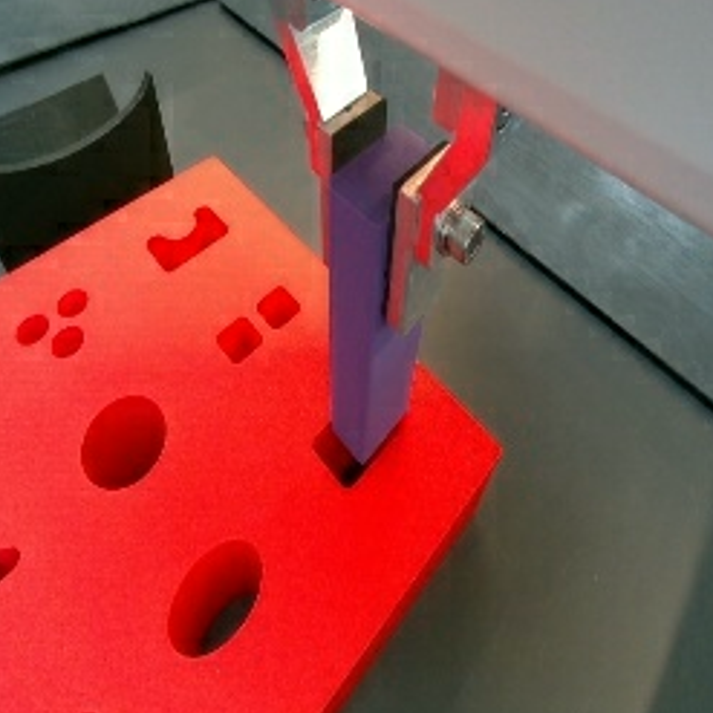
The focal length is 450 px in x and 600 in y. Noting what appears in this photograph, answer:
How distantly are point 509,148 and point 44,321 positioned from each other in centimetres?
31.7

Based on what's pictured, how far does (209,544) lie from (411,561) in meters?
0.079

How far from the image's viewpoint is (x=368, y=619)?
165 mm

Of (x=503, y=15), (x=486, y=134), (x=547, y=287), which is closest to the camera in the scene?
(x=503, y=15)

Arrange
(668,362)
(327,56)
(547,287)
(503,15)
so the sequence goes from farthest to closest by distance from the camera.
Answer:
(547,287) → (668,362) → (327,56) → (503,15)

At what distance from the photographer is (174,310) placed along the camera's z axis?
0.751 ft

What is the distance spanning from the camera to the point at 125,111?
0.292 meters

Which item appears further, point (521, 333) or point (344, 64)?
point (521, 333)

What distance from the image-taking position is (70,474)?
0.183 metres

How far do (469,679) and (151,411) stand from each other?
17.2 centimetres

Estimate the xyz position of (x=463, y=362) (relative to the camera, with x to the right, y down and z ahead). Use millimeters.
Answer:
(68, 3, 289)

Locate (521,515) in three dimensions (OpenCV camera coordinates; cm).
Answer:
(8.8, 6.4, 24.3)

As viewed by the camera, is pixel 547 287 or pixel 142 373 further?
pixel 547 287

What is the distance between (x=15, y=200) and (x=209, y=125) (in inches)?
6.86

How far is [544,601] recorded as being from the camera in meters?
0.221

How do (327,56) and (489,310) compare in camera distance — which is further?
(489,310)

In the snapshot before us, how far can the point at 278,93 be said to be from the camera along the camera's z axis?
0.430m

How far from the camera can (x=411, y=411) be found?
21.0 centimetres

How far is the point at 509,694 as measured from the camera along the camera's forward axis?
0.201 meters

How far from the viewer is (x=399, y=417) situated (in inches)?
8.01

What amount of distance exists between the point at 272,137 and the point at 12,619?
12.79 inches

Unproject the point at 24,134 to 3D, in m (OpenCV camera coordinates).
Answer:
(-0.249, -0.125, 0.333)

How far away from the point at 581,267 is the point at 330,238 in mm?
247
